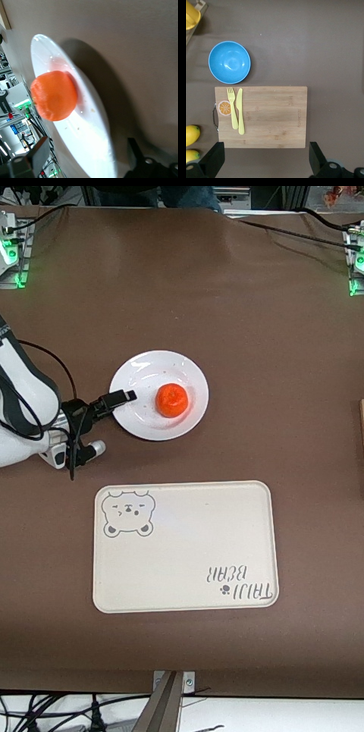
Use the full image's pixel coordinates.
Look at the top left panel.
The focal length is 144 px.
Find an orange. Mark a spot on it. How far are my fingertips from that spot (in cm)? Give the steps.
Where the fingertips would meet: at (89, 141), depth ≈ 16.4 cm
Orange: at (54, 96), depth ≈ 18.4 cm
Ahead = object depth − fingertip depth = 18.4 − 16.4 = 2.0 cm
Right of the fingertips ≈ -4.5 cm
Down from the fingertips ≈ -5.1 cm
Total distance = √(ahead² + right² + down²) = √(2.0² + (-4.5)² + (-5.1)²) = 7.1 cm
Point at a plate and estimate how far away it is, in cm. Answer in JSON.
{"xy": [44, 50], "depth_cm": 19.2}
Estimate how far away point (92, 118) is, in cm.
19.9
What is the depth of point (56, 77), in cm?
18.9
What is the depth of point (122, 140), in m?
0.166
